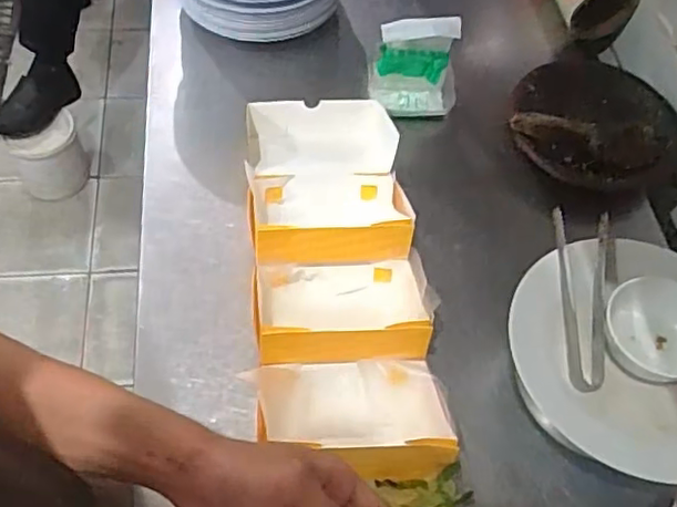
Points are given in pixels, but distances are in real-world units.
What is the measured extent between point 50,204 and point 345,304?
4.227ft

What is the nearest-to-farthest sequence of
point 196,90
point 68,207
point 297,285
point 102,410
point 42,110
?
1. point 102,410
2. point 297,285
3. point 196,90
4. point 42,110
5. point 68,207

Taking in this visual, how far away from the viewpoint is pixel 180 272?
0.712 m

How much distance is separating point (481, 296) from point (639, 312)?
0.157 m

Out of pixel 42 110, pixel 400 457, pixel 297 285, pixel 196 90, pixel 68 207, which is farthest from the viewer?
pixel 68 207

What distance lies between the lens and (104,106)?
191.7cm

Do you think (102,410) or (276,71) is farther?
(276,71)

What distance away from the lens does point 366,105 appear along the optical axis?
0.798 metres

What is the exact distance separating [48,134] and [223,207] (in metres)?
1.085

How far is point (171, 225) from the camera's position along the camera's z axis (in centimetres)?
74.4

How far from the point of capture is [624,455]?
54.5 cm

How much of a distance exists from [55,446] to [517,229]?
0.545 meters

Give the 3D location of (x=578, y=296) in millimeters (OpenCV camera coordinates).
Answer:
(214, 38, 611)

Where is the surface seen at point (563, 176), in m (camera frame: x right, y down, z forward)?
(0.265, -0.091, 0.809)

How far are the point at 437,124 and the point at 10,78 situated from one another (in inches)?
59.75

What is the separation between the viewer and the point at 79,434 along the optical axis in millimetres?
382

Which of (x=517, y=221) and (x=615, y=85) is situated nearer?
(x=517, y=221)

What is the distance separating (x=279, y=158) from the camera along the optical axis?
0.814m

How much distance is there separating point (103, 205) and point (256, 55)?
39.57 inches

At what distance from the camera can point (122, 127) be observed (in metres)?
1.888

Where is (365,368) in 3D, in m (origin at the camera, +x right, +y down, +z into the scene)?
(0.024, 0.108, 0.631)

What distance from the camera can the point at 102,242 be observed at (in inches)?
66.88

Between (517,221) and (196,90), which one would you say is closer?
(517,221)
